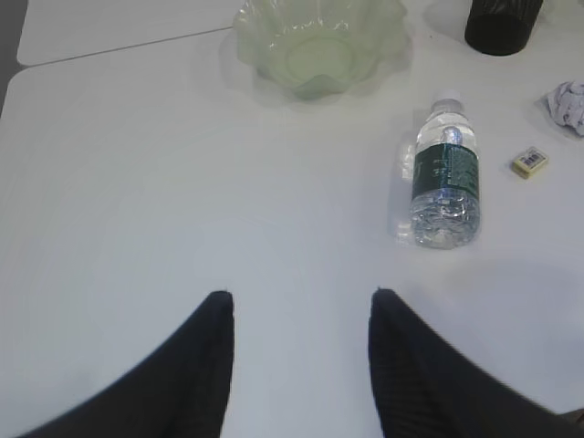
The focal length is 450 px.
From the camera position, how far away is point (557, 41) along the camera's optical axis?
1.903 feet

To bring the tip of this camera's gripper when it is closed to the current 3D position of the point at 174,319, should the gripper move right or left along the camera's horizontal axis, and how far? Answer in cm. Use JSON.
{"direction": "left", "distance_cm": 11.0}

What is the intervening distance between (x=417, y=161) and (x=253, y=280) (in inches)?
7.77

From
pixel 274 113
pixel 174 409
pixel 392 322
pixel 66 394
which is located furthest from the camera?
pixel 274 113

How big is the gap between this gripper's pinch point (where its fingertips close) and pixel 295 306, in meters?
0.296

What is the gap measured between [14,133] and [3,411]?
0.340m

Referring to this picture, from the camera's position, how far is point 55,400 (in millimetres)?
382

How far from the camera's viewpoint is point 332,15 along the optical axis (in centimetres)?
61.5

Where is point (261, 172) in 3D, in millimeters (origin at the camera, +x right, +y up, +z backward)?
(-35, 35, -501)

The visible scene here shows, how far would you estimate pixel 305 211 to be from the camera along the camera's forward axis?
46.7cm

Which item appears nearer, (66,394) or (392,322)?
(392,322)

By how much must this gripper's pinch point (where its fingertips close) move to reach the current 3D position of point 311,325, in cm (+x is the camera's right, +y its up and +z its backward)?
(1.5, -7.6, -27.8)

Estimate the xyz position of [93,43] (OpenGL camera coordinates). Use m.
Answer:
(-0.290, 0.234, -0.661)

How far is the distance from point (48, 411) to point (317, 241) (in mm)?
274

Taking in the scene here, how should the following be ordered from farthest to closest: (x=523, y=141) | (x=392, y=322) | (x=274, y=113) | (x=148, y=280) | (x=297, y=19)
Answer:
1. (x=297, y=19)
2. (x=274, y=113)
3. (x=523, y=141)
4. (x=148, y=280)
5. (x=392, y=322)

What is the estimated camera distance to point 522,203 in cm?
45.0

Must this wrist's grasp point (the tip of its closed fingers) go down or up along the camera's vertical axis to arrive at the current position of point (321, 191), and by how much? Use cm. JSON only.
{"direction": "up", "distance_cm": 4.5}

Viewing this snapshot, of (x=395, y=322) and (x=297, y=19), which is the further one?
(x=297, y=19)

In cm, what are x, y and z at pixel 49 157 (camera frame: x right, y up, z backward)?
(-29.0, 5.6, -54.0)

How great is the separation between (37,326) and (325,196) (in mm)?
302

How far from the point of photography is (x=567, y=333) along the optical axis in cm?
37.7

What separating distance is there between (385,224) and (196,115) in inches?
10.75

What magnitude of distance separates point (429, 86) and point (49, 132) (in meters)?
0.474

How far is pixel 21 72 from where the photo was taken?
637 millimetres

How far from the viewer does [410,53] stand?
0.592 m

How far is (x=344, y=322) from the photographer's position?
1.305 ft
